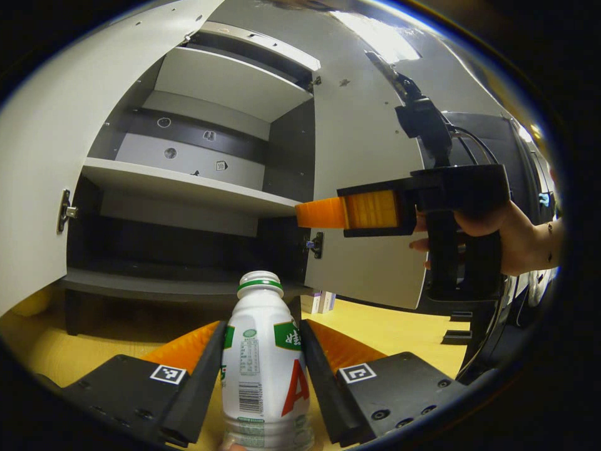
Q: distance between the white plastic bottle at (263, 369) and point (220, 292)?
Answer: around 22.5 cm
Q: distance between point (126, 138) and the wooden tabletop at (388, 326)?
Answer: around 92.4 cm
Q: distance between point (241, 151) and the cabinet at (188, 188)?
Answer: around 37.2 cm
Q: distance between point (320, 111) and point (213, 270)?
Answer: around 56.5 cm
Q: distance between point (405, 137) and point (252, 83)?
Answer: around 47.5 cm
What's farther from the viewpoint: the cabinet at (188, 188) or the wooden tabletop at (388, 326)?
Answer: the wooden tabletop
